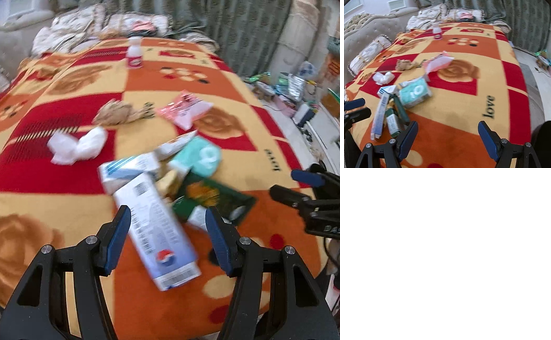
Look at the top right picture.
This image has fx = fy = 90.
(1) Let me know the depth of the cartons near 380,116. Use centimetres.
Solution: 16.2 centimeters
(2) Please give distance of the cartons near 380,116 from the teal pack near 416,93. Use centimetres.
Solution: 10.4 centimeters
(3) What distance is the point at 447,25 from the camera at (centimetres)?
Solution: 77.5 centimeters
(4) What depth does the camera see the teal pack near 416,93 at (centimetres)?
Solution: 19.4 centimeters
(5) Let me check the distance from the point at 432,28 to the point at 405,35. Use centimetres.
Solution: 36.3 centimeters
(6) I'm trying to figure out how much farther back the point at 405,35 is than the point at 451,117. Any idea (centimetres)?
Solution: 72.0 centimeters
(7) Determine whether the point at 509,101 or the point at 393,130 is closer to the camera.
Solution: the point at 393,130
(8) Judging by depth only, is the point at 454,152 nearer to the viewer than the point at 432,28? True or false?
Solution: true
